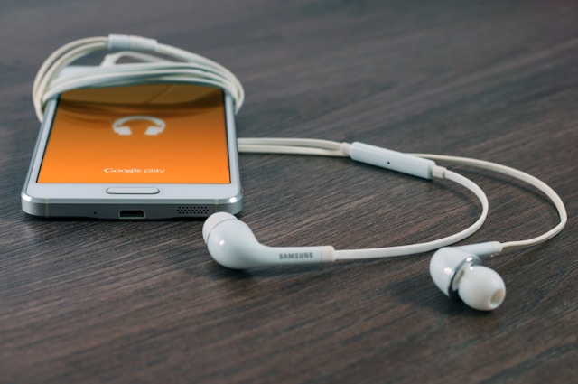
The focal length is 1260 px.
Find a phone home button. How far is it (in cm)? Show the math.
Pixel: (132, 191)
Edge pixels: (107, 191), (160, 191)
Size in pixels = 160 - 107 = 53 px
Actual size ≈ 1.6 cm
Depth = focal length * actual size / size in pixels = 1260 * 1.6 / 53 = 38.0 cm
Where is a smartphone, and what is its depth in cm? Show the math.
Pixel: (136, 154)
Edge pixels: (30, 165), (236, 145)
Size in pixels = sqrt((236 - 30)^2 + (165 - 145)^2) = 207 px
Actual size ≈ 6.4 cm
Depth = focal length * actual size / size in pixels = 1260 * 6.4 / 207 = 39.0 cm
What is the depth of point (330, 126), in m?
0.441
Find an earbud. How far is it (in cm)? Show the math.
Pixel: (248, 248)
Edge pixels: (202, 235), (333, 260)
Size in pixels = sqrt((333 - 202)^2 + (260 - 235)^2) = 133 px
Actual size ≈ 3.7 cm
Depth = focal length * actual size / size in pixels = 1260 * 3.7 / 133 = 35.1 cm
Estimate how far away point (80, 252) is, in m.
0.362
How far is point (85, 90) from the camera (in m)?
0.426
